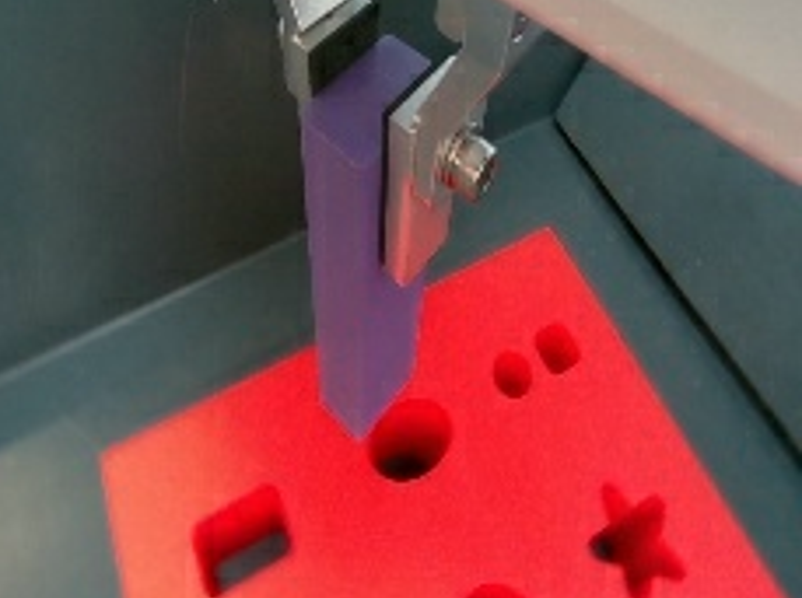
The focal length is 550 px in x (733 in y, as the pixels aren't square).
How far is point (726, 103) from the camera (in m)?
0.062
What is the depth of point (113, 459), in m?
0.226
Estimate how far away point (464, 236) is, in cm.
34.1
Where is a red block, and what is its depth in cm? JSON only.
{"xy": [299, 592], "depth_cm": 20.7}
